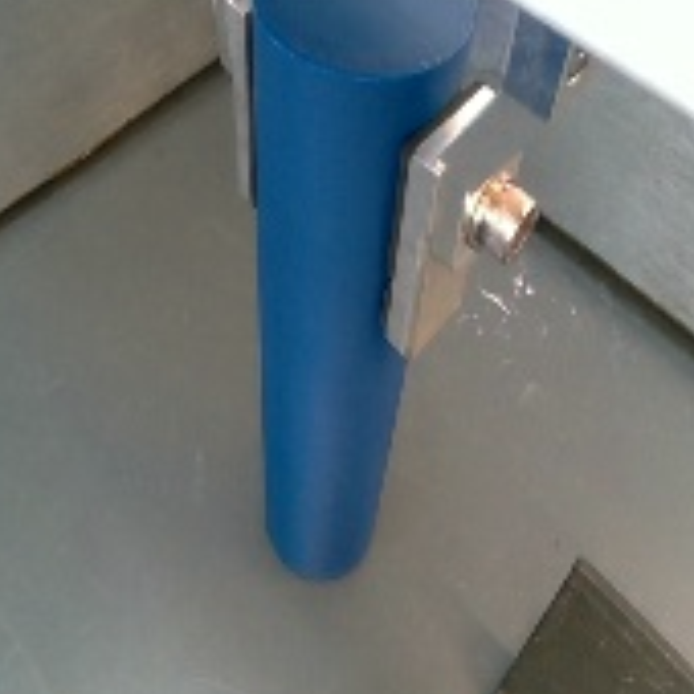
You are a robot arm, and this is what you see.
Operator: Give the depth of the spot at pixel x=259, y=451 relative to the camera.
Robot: 24.1 cm.
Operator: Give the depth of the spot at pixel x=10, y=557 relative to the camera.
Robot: 21.1 cm.
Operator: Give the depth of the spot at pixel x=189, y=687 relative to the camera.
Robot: 19.8 cm.
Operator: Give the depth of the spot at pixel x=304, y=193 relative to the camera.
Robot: 13.0 cm.
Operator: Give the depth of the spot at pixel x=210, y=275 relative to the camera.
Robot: 27.8 cm.
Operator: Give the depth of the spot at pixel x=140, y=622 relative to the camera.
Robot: 20.6 cm.
